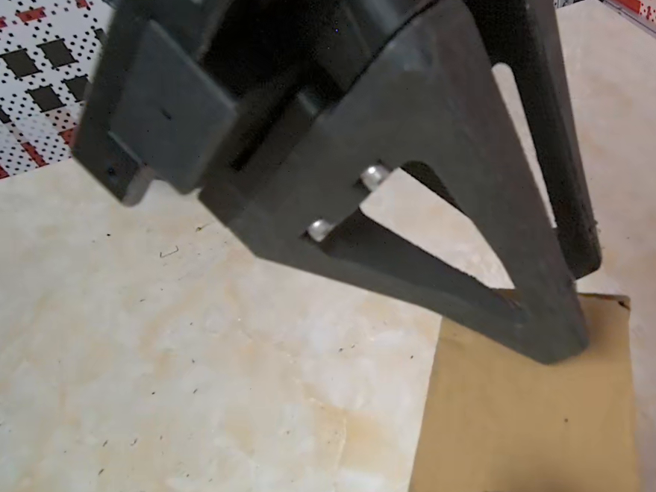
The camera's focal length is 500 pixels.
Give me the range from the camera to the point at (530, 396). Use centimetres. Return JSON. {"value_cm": 11.1}
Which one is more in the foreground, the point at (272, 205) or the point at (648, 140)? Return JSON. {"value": "point at (272, 205)"}
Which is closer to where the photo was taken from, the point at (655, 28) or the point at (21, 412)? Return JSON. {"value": "point at (21, 412)"}
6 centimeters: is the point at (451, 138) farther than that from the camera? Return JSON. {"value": true}
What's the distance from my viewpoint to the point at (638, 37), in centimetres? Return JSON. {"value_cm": 45.9}
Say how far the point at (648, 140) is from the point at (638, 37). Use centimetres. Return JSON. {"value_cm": 16.6}
